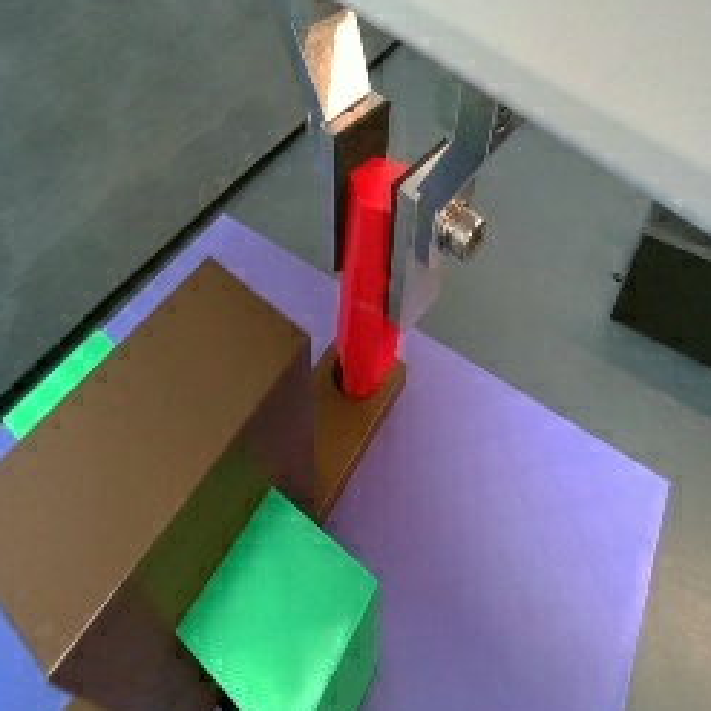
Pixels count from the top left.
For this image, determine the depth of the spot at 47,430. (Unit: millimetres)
around 88 millimetres

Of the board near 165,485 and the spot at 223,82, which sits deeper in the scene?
the spot at 223,82

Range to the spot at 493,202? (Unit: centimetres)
around 34.2 centimetres

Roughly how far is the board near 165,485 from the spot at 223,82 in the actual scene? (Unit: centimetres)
around 33.4 centimetres

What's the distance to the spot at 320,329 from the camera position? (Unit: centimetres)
around 20.6 centimetres

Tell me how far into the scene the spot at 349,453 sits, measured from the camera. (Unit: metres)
around 0.163 metres

